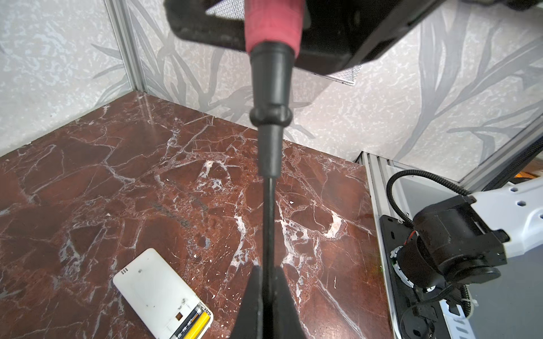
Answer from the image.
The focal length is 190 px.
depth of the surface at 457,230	9.2 inches
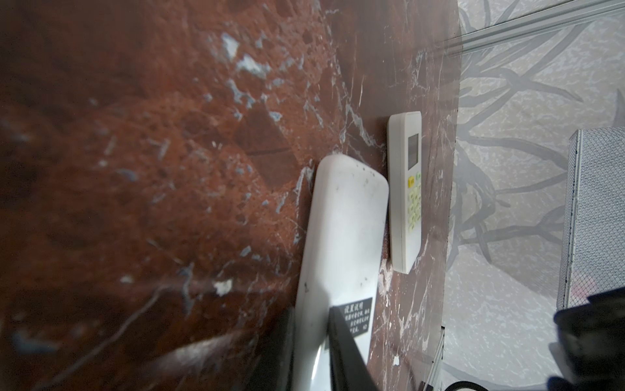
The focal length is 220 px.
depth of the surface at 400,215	7.2 inches
